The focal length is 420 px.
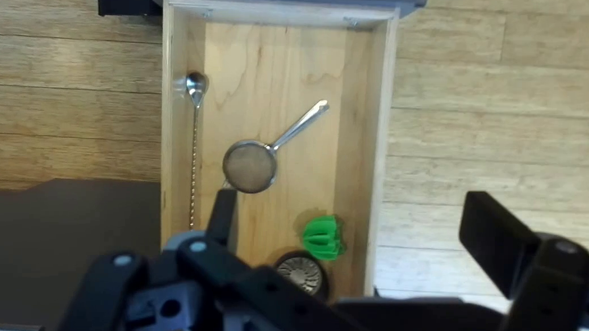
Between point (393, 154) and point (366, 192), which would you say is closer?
point (366, 192)

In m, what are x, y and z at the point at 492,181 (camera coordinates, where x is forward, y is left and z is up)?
(1.265, -0.581, -0.048)

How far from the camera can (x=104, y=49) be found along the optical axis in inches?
44.11

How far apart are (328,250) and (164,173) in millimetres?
237

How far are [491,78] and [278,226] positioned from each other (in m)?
0.900

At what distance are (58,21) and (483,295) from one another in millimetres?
1483

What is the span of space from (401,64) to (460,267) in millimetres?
643

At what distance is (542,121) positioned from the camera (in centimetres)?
123.6

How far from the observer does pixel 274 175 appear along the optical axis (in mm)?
583

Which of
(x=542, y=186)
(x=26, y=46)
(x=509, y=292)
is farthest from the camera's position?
(x=542, y=186)

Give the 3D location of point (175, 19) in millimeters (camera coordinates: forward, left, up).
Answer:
(471, 138, 168)

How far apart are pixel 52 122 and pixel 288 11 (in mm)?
950

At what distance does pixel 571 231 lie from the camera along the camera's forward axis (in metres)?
1.299

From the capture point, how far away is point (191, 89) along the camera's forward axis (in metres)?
0.548

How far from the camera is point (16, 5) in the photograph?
1089 millimetres

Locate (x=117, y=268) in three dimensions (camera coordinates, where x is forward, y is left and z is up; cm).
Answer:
(10.2, 4.4, -2.6)

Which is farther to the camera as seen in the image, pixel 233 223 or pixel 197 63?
pixel 197 63

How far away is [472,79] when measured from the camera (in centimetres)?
120.6

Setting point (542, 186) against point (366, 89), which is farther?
point (542, 186)

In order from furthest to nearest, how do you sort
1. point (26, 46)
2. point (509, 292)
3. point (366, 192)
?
point (26, 46)
point (366, 192)
point (509, 292)

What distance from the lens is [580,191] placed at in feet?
4.194

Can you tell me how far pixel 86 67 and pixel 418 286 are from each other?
46.25 inches

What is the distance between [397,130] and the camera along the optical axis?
122.5 centimetres
